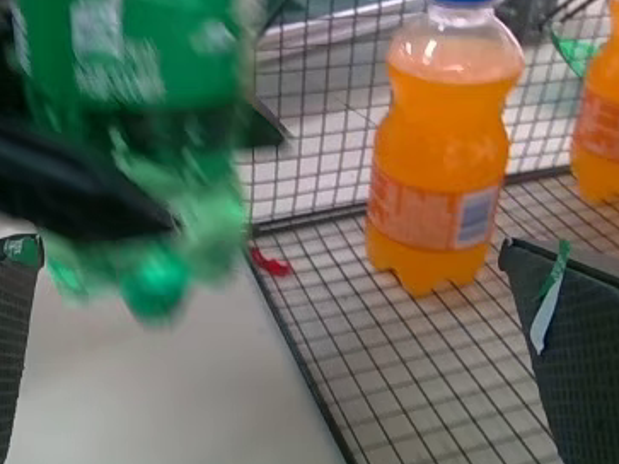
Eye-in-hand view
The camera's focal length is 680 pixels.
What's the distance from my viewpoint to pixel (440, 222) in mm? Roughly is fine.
The camera is separated from pixel (440, 222) by 316 mm.
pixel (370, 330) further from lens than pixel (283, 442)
Yep
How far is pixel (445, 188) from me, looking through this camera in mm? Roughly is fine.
The depth of pixel (445, 188) is 307 mm.
